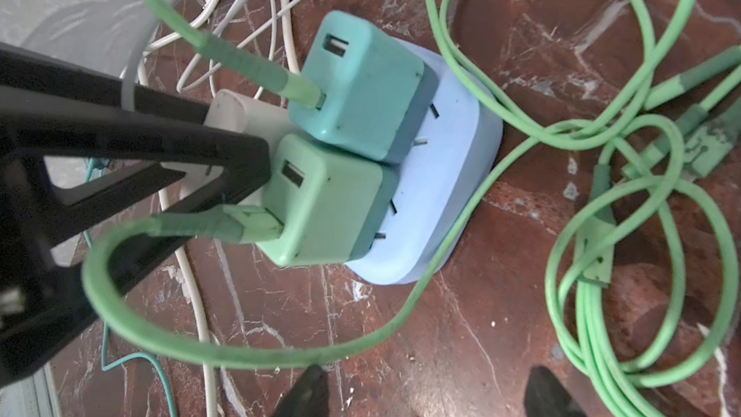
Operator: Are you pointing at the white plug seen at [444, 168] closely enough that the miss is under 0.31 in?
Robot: no
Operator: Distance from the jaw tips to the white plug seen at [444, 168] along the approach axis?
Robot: 3.0 in ahead.
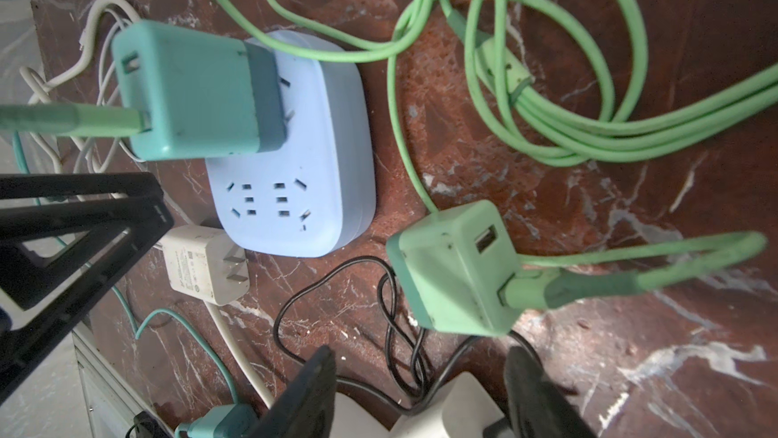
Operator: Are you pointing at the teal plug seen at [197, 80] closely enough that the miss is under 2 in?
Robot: no
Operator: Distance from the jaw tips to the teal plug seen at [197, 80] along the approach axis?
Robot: 1.8 in ahead.
